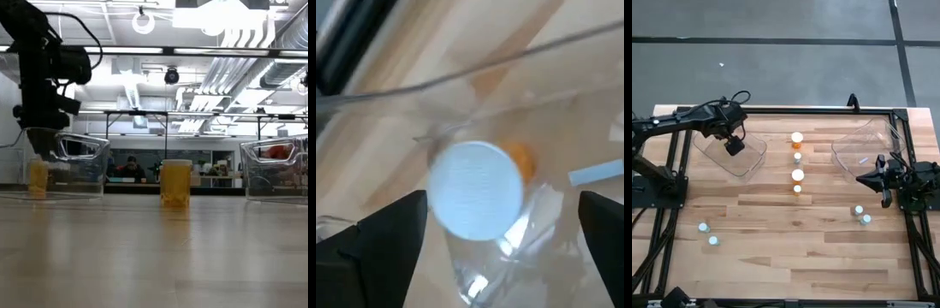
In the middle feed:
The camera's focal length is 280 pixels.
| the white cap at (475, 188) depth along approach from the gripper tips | 0.012 m. |
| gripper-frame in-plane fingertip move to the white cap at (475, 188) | Left 0.014 m and up 0.001 m. |
